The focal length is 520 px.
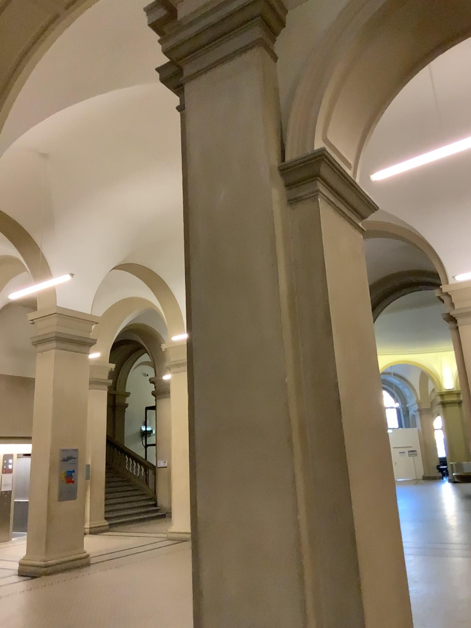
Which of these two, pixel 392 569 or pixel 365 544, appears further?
pixel 392 569

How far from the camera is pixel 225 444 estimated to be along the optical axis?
2494 millimetres

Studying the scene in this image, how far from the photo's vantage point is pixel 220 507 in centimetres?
244

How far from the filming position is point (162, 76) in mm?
3430

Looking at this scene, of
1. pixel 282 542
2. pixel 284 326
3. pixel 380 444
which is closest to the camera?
pixel 282 542

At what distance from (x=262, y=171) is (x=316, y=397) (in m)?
1.20

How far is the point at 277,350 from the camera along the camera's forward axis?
8.02ft

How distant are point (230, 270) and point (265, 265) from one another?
0.20 meters

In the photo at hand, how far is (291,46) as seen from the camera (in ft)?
9.88

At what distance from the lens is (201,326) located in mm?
2732

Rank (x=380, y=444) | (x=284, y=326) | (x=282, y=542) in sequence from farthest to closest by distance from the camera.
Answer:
(x=380, y=444)
(x=284, y=326)
(x=282, y=542)

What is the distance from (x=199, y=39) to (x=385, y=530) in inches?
115

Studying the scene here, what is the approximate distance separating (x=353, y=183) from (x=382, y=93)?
605 mm

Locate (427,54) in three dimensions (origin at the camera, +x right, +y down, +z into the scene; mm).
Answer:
(1161, -1529, 3146)

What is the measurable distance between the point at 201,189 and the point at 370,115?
3.95ft

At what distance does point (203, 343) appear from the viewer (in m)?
2.70

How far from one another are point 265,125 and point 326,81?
41cm

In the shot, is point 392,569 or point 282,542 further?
point 392,569

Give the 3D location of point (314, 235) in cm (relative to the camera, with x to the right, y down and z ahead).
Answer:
(40, -37, 265)

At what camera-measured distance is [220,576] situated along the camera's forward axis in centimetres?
236

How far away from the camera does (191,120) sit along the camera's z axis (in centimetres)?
311

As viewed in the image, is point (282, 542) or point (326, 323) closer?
point (282, 542)

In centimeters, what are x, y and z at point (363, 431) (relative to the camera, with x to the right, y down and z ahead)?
(62, 60, 253)
